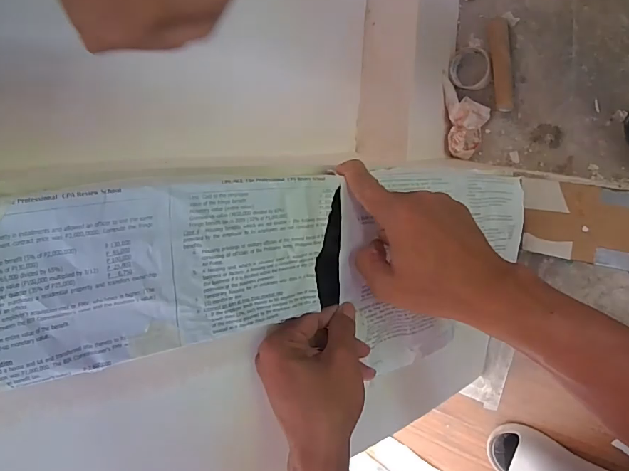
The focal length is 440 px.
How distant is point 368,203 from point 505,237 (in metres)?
0.293

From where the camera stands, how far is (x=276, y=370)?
0.300m

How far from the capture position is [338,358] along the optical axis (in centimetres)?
30.1

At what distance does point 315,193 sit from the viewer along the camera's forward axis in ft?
1.058

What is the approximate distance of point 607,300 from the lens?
0.505 meters

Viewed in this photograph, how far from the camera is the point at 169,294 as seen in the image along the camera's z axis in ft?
0.843

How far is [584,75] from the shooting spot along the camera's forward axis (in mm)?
575

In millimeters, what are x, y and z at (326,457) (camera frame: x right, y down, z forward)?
(3, 149, 269)

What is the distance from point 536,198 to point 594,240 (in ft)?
0.319

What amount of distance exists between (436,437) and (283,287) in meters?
0.559

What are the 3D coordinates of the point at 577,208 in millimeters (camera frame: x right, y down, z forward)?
(328, -37, 478)

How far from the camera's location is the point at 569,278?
1.778 ft

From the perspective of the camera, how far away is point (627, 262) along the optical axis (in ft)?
1.425

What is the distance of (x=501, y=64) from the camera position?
681mm

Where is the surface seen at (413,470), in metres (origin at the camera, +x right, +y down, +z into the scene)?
(0.177, 0.464, 0.758)
